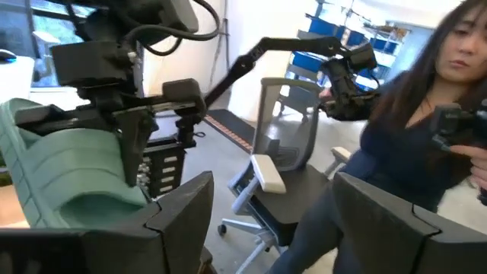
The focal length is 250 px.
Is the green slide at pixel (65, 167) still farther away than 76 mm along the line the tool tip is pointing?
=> yes
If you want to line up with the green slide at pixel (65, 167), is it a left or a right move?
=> left
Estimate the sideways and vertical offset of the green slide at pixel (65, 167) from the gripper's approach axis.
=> left by 177 mm and down by 46 mm
